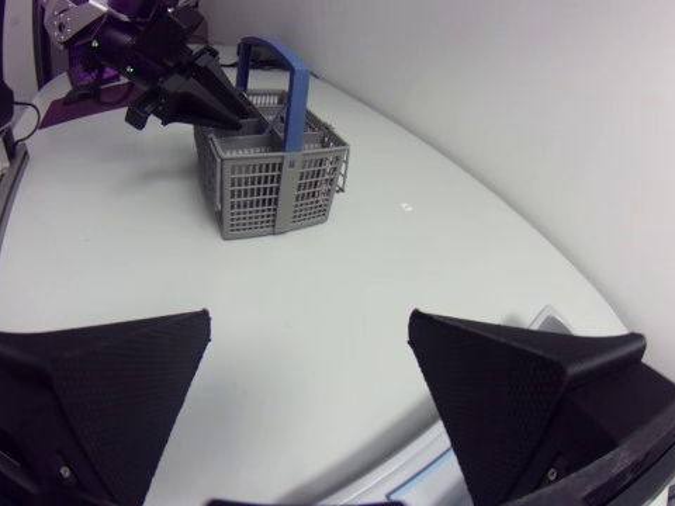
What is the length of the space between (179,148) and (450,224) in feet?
1.595

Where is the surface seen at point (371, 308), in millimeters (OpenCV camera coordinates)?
(38, 61, 345)

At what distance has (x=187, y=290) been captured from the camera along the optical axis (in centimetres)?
30.7

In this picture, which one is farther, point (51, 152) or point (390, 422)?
point (51, 152)

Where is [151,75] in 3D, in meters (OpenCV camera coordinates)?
(-0.184, -0.177, 0.243)

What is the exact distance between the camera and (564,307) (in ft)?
1.365

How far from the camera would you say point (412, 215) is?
1.616 ft

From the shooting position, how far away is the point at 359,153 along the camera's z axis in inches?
23.83

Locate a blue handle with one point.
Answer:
(273,62)

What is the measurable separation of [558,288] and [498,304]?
167mm

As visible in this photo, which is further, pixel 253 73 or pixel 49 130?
pixel 253 73

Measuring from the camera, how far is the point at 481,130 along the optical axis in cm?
61.8

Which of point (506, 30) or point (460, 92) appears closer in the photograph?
point (506, 30)

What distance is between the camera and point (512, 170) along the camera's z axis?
1.943ft

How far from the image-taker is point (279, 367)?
0.274 m

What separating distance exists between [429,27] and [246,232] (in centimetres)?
66.0

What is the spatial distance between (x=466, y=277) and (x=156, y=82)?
0.441 meters

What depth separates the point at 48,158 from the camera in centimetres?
40.5
